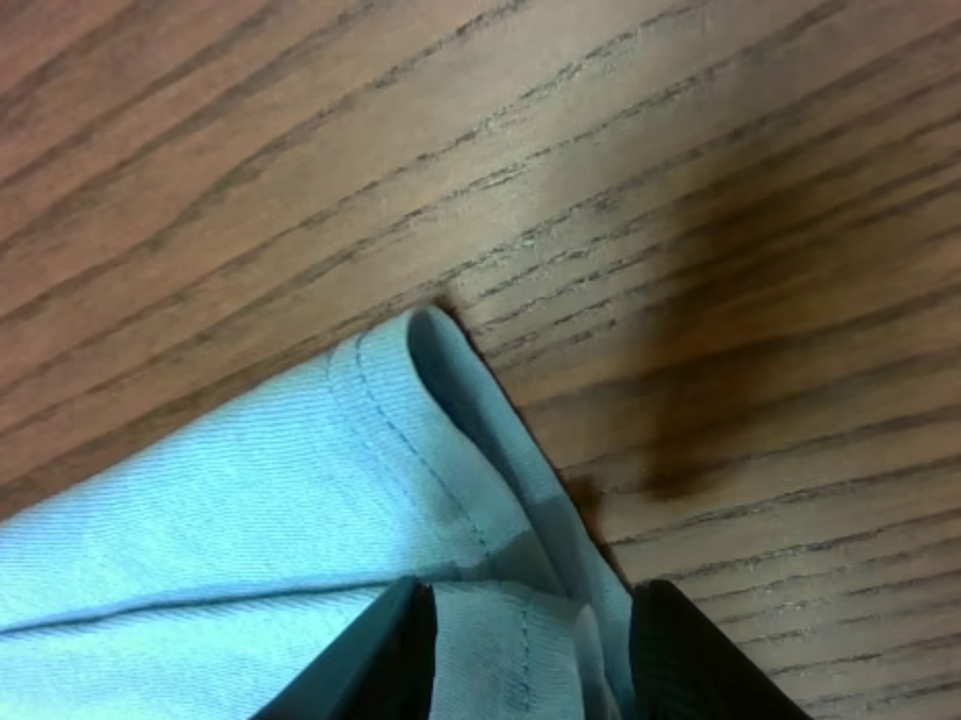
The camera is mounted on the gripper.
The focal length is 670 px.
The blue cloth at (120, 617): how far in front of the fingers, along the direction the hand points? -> 2.8 centimetres
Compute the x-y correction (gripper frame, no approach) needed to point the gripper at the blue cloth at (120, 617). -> left 8.2 centimetres and down 3.0 centimetres
